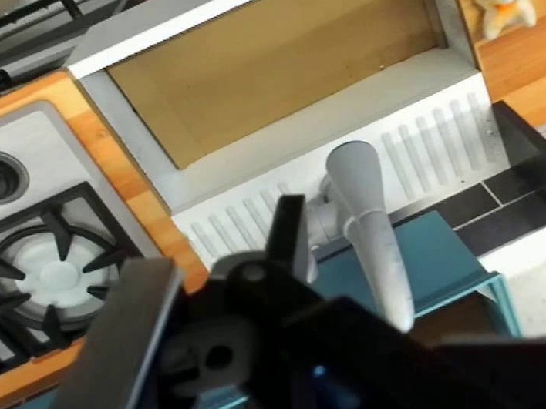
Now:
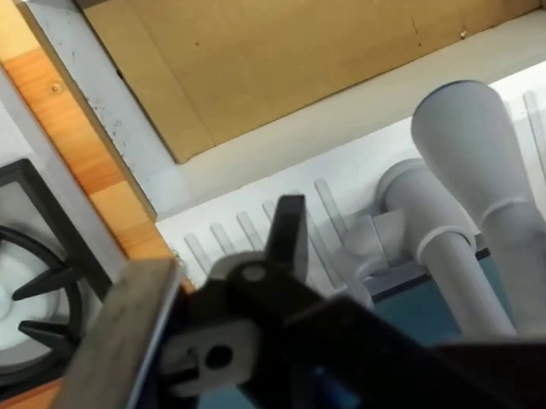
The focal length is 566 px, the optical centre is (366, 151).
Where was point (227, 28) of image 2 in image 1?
[210, 73]
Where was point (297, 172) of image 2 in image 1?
[266, 177]
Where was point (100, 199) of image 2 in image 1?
[133, 203]
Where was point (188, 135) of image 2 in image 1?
[185, 149]
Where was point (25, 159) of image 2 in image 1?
[86, 182]
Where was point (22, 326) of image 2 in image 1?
[89, 289]
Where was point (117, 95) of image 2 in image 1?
[135, 128]
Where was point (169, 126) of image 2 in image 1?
[171, 144]
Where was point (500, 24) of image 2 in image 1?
[407, 58]
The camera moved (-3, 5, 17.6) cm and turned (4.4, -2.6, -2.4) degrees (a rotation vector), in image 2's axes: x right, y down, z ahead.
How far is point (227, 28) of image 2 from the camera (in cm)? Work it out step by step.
In image 1: (210, 73)
Lens distortion: small
With the camera's turn undone = (210, 73) rotated by (-4.4, 2.6, 2.4) degrees = (241, 112)
Parallax in y = 112 - 28 = 84 px
Pixels from centre = 112 - 151 = -39 px
Depth = (focal length · move down - pixels from centre · move ahead) / parallax = (566 · 5 - (-39) · 17.6) / 84 = (2830 - (-686.4)) / 84 = 3516.4 / 84 = 41.9 cm
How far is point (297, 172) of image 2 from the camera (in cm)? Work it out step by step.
In image 1: (266, 177)
Lens distortion: small
With the camera's turn undone = (266, 177) rotated by (-4.4, 2.6, 2.4) degrees = (290, 217)
Parallax in y = 217 - 172 = 45 px
Pixels from centre = 217 - 151 = 66 px
Depth = (focal length · move down - pixels from centre · move ahead) / parallax = (566 · 5 - 66 · 17.6) / 45 = (2830 - 1161.6) / 45 = 1668.4 / 45 = 37.1 cm
